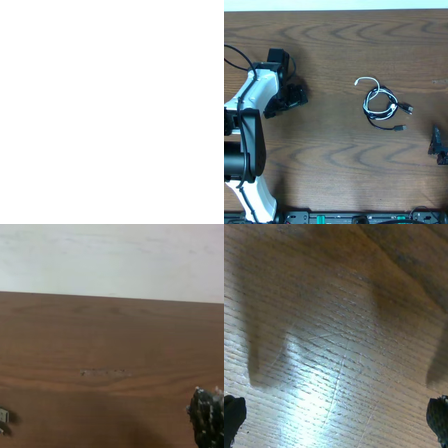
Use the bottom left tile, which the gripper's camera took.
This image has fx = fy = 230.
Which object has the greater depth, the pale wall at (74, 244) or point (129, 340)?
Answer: The pale wall at (74, 244).
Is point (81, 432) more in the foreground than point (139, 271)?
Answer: Yes.
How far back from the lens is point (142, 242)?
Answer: 55.3 cm.
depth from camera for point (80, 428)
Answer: 26.8 cm.
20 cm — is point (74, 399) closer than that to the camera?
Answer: No.
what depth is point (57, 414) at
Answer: 28.0 cm.
